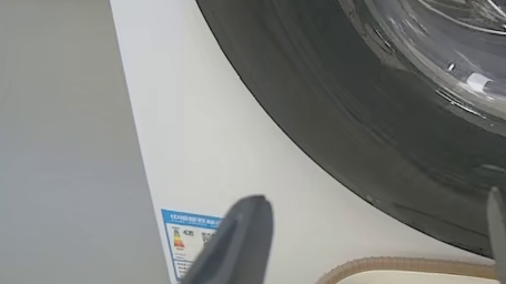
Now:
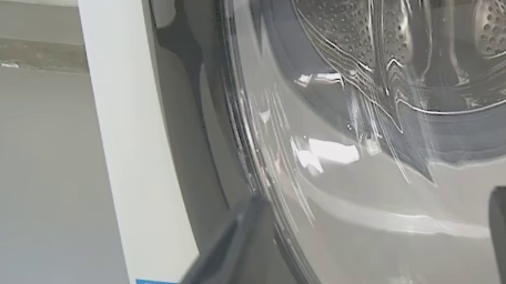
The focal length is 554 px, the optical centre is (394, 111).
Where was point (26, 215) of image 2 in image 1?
[46, 130]
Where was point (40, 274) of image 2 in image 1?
[61, 193]
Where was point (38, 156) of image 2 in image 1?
[59, 68]
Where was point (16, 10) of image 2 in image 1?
out of view
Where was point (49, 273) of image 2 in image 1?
[70, 192]
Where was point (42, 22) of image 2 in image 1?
out of view
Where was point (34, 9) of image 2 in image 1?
out of view
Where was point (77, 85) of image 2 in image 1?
out of view
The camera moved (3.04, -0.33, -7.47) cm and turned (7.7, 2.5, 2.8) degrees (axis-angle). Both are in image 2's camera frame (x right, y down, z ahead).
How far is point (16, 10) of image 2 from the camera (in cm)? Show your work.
Match in image 1: out of view, so can't triangulate
Estimated depth ≈ 122.6 cm
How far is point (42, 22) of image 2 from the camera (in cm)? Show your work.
Match in image 1: out of view, so can't triangulate
Estimated depth ≈ 118.9 cm
